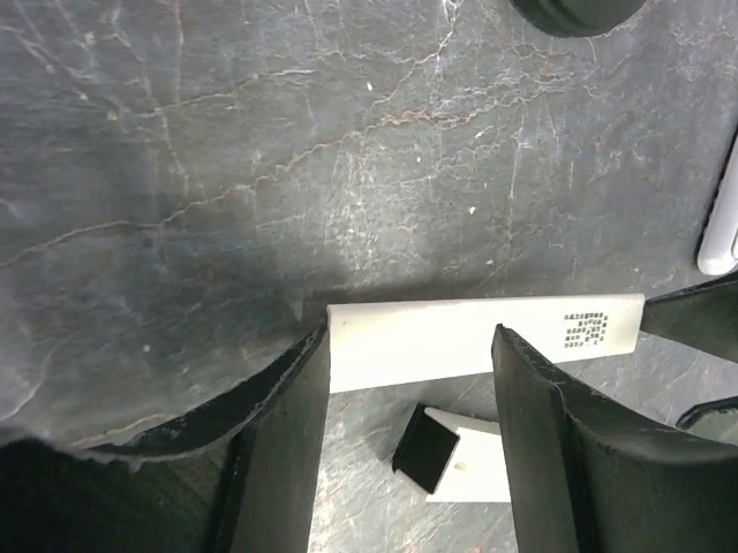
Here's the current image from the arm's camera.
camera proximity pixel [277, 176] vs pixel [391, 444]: Pixel [277, 176]
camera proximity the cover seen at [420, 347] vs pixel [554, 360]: The cover seen at [420, 347]
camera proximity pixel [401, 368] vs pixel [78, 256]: Pixel [78, 256]
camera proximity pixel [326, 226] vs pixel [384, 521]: Pixel [326, 226]
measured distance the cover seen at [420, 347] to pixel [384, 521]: 3.4 in
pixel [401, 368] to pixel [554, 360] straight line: 2.8 in
